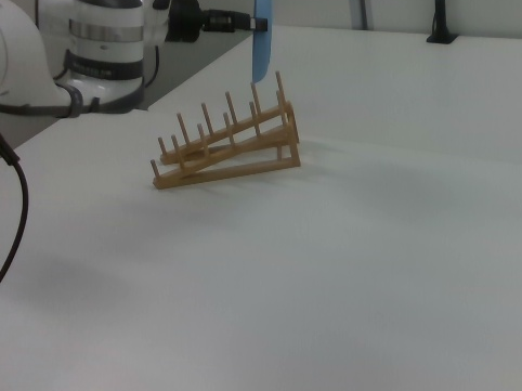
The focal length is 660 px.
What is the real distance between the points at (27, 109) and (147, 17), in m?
0.283
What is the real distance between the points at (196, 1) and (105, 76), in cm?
22.1
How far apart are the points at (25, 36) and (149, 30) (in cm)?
31.9
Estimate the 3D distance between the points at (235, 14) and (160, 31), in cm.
12.1
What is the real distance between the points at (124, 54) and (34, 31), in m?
0.194
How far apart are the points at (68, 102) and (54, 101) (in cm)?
3.2
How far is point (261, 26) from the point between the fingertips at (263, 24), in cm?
2.1
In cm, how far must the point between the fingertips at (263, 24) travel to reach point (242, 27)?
7.6
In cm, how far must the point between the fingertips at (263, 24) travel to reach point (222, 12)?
8.7
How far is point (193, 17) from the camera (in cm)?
103.1
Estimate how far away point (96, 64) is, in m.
0.888
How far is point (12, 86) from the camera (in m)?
0.702
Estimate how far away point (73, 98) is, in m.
0.828
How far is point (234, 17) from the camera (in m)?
1.047
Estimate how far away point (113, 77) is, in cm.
90.0
